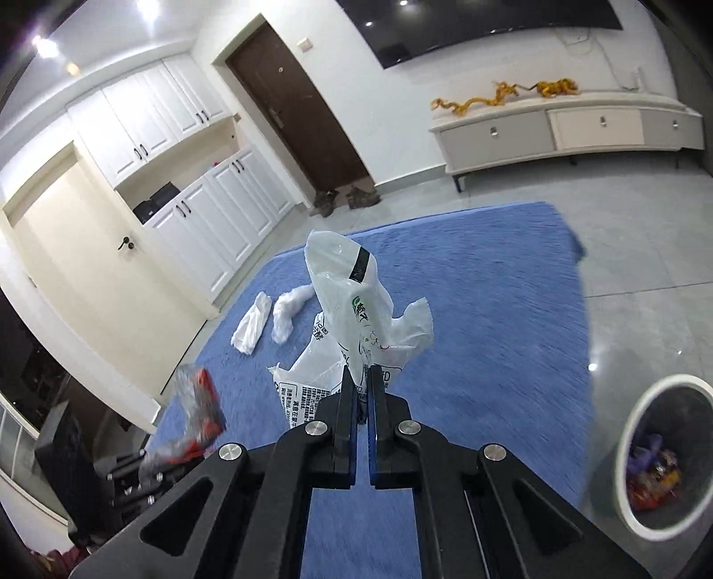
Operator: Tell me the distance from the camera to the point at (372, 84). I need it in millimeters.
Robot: 1283
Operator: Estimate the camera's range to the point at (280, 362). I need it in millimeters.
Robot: 326
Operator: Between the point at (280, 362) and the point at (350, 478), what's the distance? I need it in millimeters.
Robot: 277
